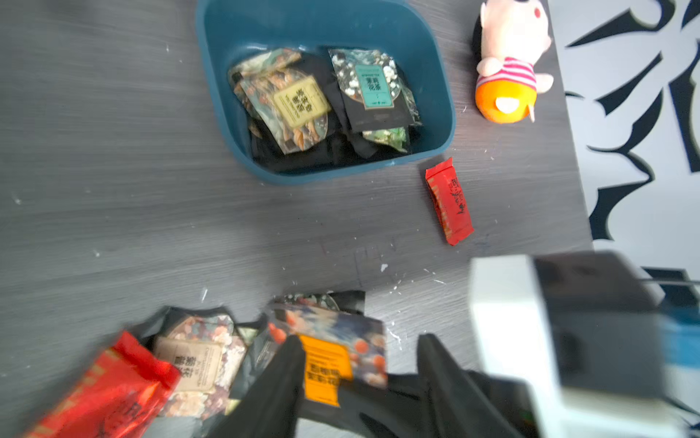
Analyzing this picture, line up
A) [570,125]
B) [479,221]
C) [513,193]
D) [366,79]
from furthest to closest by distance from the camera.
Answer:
[570,125] > [513,193] > [479,221] > [366,79]

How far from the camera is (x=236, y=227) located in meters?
0.235

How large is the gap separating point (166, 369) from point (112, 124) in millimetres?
190

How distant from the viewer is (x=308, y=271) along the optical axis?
259 millimetres

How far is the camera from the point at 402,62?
12.34 inches

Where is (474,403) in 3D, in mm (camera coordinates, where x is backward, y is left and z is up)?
(-62, -31, -46)

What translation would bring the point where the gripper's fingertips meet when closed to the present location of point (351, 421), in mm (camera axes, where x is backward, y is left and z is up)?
(-43, 2, -60)

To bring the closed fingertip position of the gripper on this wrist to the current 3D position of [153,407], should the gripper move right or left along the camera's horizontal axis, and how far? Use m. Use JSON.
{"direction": "left", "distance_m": 0.142}

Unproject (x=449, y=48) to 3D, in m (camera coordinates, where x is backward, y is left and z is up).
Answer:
(-0.401, -0.155, 0.250)

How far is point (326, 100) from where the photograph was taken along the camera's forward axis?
0.816 ft

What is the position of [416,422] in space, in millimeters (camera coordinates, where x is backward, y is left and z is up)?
(-112, -28, -90)

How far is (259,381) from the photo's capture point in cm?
7.0

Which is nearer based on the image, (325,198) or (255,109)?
(255,109)

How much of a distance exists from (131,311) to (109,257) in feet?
0.144

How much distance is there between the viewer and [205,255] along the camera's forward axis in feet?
0.727

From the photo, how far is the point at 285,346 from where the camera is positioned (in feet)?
0.280

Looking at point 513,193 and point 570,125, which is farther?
point 570,125

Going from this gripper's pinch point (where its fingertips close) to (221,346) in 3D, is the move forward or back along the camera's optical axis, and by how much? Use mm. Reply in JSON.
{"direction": "forward", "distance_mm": 116}

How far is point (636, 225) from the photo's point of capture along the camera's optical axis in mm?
510

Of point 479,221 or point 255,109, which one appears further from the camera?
point 479,221

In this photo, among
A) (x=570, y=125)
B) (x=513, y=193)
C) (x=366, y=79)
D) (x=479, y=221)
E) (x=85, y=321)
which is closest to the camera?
(x=85, y=321)

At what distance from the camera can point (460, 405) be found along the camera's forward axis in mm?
62

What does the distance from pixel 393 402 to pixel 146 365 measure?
186 mm

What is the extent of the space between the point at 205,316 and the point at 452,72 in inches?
17.81

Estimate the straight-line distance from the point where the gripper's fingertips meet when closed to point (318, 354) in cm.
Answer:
5.2

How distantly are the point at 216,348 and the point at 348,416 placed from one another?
0.135 metres

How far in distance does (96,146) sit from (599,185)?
33.04 inches
